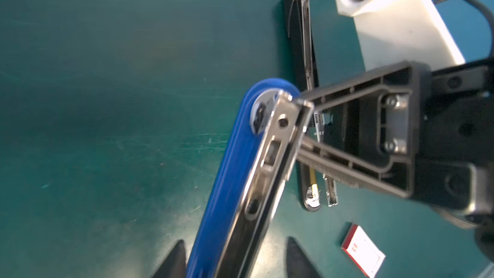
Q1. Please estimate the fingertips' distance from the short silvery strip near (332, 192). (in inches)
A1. Approx. 8.9 inches

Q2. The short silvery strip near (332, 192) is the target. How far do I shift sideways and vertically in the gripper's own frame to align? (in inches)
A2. Right 5.4 inches and down 4.1 inches

